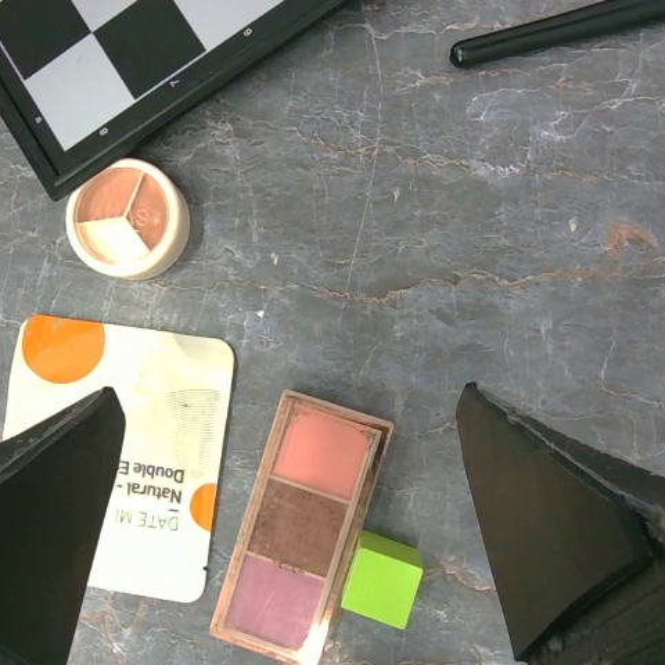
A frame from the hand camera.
Q1. More than 0.013 m wide: is that true of the green cube at <385, 574>?
A1. yes

Q2. Estimate the distance from the camera to the blush palette at <329, 442>. Report lengths in m.
A2. It's 0.243 m away.

Q3. From this vantage point, how far off is the green cube at <385, 574>? Report lengths in m.
A3. 0.221 m.

